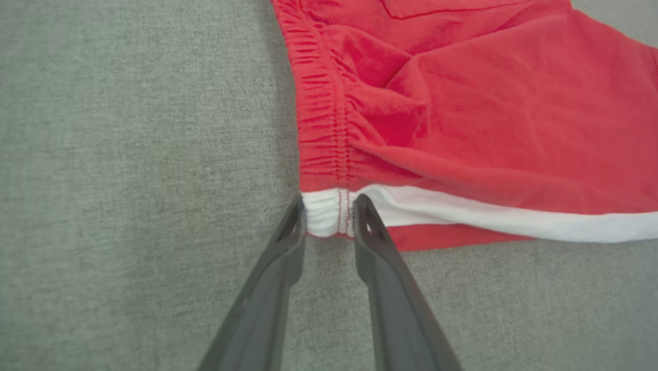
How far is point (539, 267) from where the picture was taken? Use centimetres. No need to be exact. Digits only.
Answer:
13
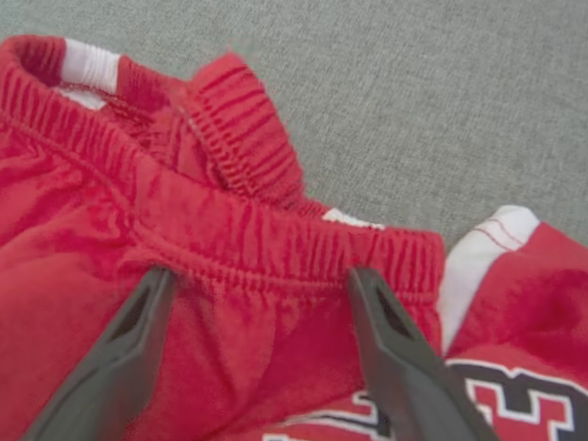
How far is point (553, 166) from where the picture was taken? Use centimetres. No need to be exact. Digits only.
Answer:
15
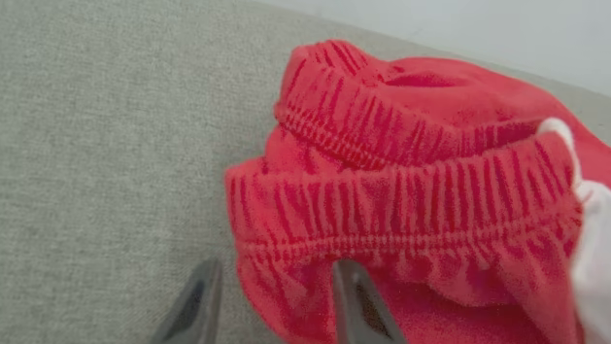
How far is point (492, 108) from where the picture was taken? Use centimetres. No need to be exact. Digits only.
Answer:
14
